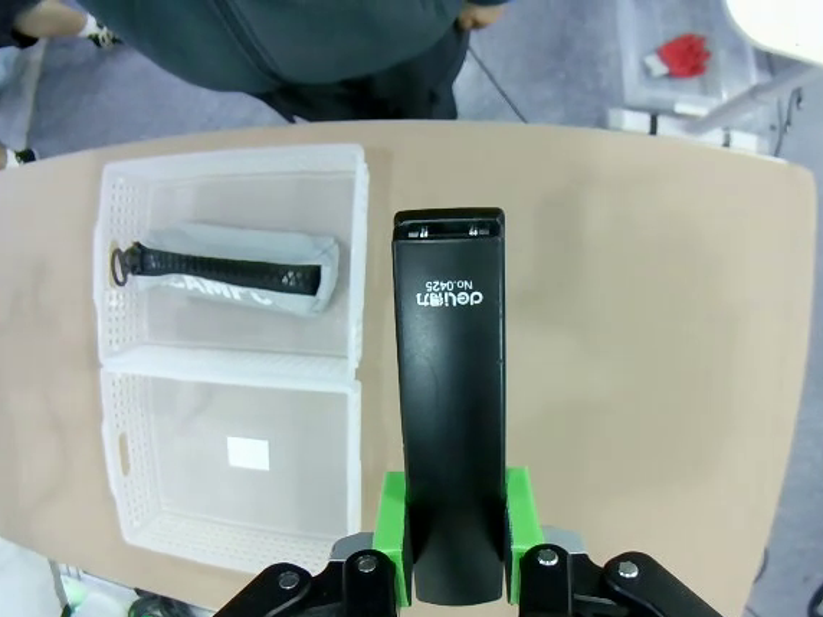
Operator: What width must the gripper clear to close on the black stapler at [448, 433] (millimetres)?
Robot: Roughly 24mm.
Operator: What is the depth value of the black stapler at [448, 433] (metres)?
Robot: Roughly 0.122m.
